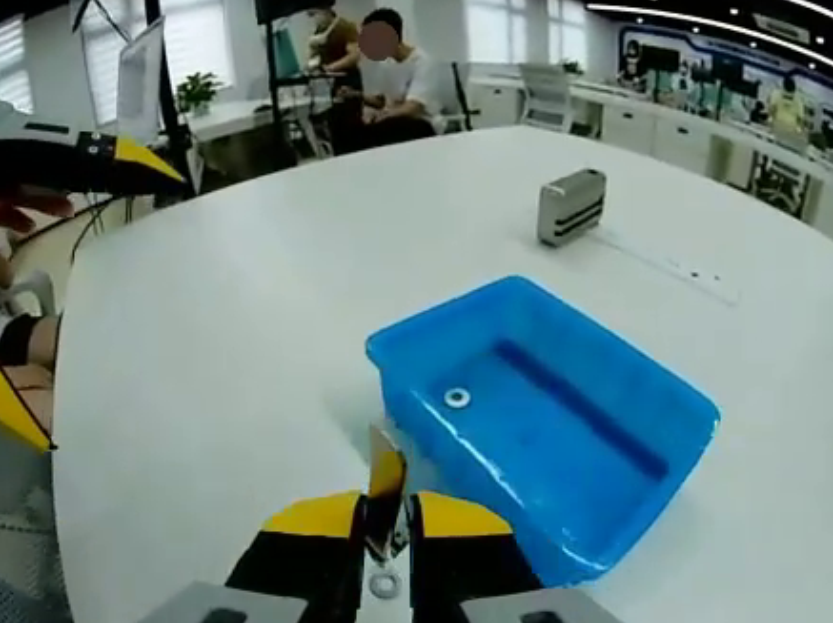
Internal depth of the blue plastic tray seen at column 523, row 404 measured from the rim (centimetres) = 4.9 cm
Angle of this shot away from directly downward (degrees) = 54°
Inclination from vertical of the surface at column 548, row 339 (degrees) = 6°
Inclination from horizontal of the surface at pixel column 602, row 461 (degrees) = 2°
